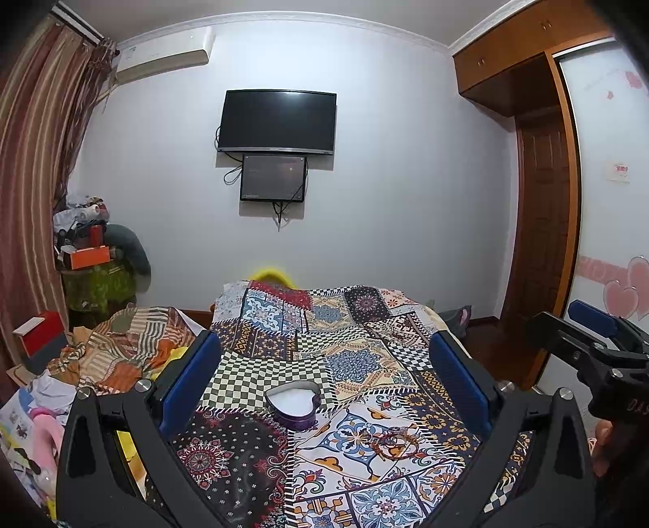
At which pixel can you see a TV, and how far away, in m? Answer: 278,121, 1.35 m
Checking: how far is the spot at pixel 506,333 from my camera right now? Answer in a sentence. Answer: The z-distance from the camera to the spot at pixel 506,333 is 1.75 m.
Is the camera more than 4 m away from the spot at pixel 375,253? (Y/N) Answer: N
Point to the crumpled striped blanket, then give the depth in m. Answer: 121,349, 0.69 m
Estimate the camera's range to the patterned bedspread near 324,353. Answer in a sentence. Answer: The distance between the lens and the patterned bedspread near 324,353 is 0.59 m.
